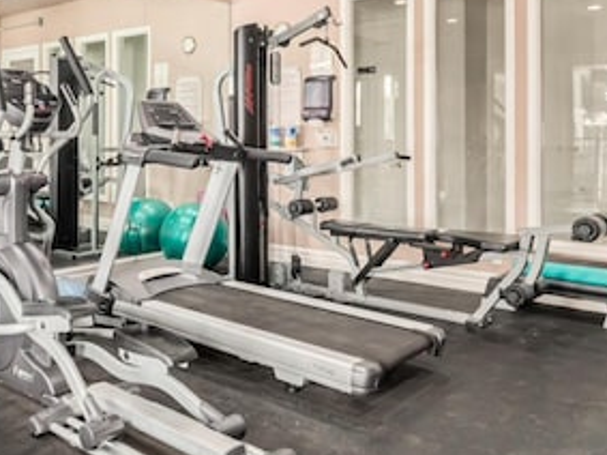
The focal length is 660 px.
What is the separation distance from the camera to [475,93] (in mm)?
5736

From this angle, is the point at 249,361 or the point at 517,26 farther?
the point at 517,26

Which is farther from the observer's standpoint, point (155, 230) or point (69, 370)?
point (155, 230)

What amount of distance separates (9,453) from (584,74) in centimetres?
464

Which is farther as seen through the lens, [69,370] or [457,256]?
[457,256]

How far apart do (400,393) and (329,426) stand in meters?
0.55

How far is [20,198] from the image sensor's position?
3056 millimetres

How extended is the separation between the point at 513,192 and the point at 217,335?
2.95 m

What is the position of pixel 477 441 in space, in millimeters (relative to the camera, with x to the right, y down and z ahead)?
(694, 866, 2984)

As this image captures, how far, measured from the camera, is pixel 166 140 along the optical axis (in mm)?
3679

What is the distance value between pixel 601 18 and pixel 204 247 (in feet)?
11.1

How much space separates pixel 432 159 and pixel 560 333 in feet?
6.00

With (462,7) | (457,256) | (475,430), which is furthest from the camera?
(462,7)

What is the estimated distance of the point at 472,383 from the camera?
3.65 metres

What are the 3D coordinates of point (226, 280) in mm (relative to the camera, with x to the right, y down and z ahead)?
(-539, 342, 4470)

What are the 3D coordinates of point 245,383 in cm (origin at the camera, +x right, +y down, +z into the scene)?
(-31, 78, 345)

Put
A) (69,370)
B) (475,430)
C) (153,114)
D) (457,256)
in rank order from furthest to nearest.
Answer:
(457,256)
(153,114)
(475,430)
(69,370)

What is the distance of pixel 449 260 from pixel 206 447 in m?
2.68

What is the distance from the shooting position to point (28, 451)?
2.59 metres

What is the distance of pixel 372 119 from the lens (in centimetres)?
619

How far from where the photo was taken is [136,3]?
19.6ft

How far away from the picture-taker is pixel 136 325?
162 inches

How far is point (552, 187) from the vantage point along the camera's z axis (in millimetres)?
5392
